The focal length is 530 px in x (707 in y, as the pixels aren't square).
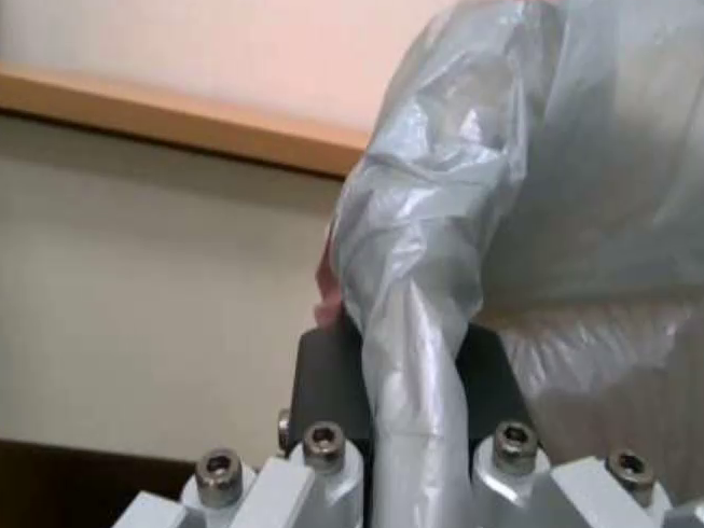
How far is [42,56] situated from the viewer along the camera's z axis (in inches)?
22.97

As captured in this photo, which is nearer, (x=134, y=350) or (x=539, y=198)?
(x=539, y=198)

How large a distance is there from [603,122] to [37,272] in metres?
0.29

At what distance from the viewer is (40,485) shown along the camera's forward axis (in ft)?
1.65

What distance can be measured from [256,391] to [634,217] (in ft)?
0.75

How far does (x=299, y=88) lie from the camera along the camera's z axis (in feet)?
2.05

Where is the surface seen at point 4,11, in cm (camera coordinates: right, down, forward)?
(-37.5, -20.5, 57.1)

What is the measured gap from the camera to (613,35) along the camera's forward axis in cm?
13.6

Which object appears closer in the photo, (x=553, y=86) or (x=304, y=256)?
(x=553, y=86)

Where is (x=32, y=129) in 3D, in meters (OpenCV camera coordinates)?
(-0.170, -0.054, 0.280)

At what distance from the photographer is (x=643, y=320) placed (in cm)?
17.3

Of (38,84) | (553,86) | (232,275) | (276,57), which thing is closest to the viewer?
(553,86)

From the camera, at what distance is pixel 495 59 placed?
0.13 metres

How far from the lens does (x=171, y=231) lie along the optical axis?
299mm

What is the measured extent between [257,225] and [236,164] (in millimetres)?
28

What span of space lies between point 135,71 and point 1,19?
0.14 meters

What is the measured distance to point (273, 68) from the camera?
61.7 centimetres

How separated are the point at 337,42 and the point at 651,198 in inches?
20.19

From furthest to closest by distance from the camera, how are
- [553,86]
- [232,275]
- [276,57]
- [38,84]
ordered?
1. [276,57]
2. [232,275]
3. [38,84]
4. [553,86]

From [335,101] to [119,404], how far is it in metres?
0.40

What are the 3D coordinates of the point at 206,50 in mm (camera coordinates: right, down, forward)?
(-165, -181, 605)

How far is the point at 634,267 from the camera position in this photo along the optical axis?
164 mm

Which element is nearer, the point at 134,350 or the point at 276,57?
the point at 134,350
